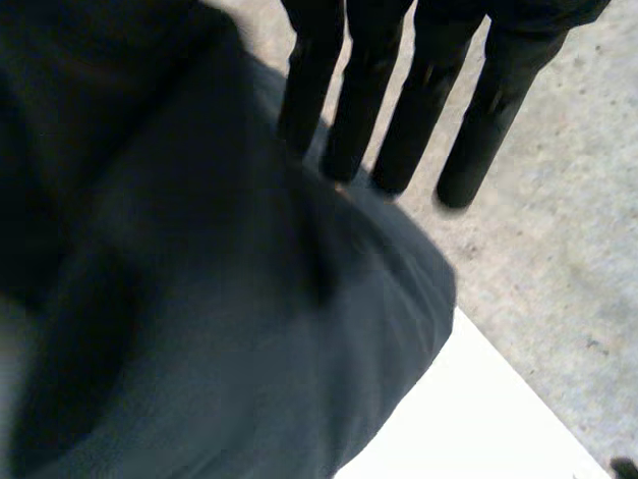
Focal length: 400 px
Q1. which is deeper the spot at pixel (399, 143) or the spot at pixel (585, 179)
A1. spot at pixel (585, 179)

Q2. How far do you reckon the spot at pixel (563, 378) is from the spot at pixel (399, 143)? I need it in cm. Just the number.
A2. 58.7

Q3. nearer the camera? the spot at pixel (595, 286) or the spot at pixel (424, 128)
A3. spot at pixel (424, 128)

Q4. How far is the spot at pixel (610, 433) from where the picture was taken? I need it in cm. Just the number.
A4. 55.5

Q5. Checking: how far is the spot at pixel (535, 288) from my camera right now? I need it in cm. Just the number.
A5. 58.2

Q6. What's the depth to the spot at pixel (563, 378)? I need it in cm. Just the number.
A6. 57.3

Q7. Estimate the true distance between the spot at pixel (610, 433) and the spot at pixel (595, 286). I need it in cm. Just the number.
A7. 20.2

